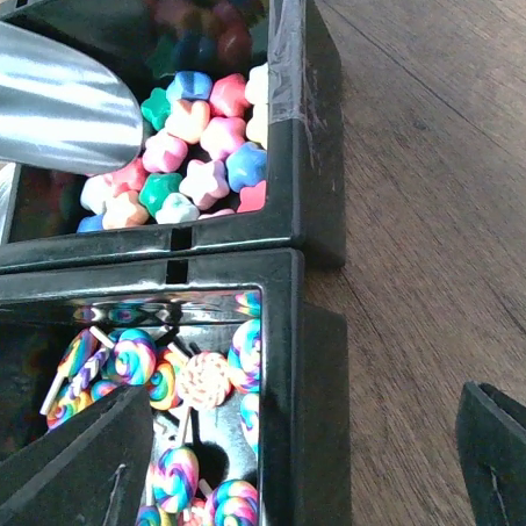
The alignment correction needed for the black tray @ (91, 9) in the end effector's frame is 8.8 cm to the left and 8.2 cm up.
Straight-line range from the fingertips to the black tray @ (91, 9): 18.2 cm.
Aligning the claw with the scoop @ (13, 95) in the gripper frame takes 11.8 cm to the left and 5.0 cm up.
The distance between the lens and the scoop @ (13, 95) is 18.1 cm.
